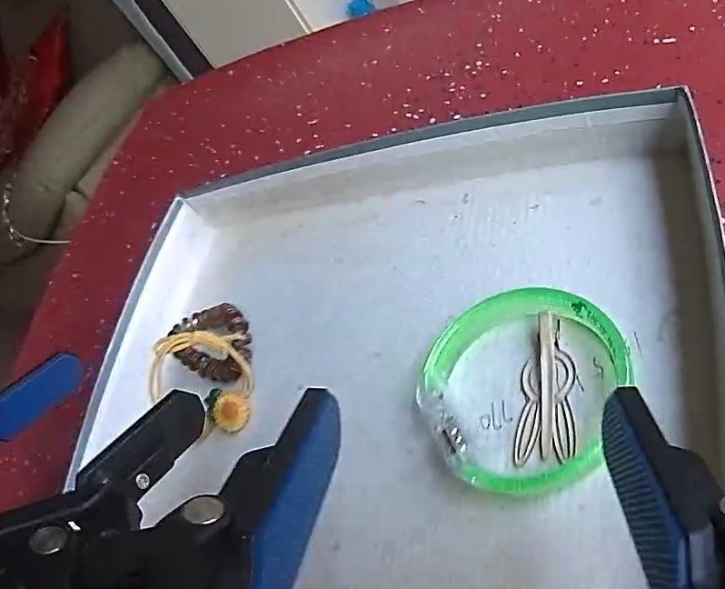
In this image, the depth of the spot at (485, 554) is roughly 16.9 cm.
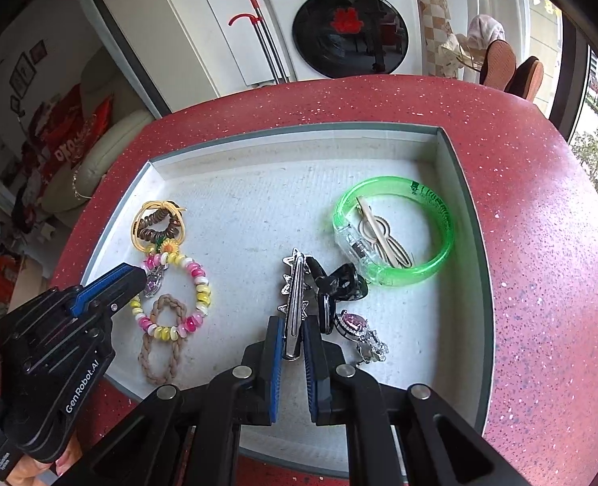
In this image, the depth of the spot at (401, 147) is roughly 17.1 cm.
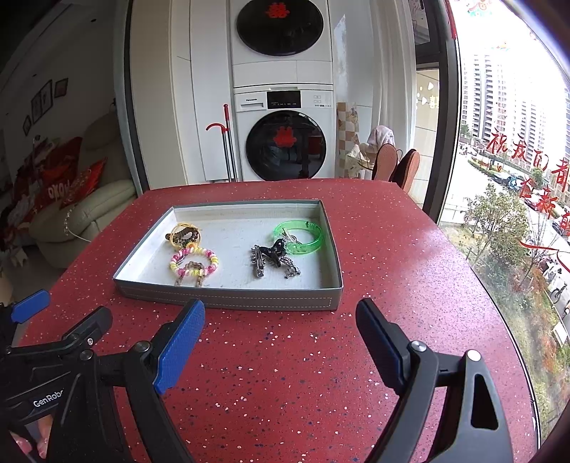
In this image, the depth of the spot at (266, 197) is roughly 48.4 cm.
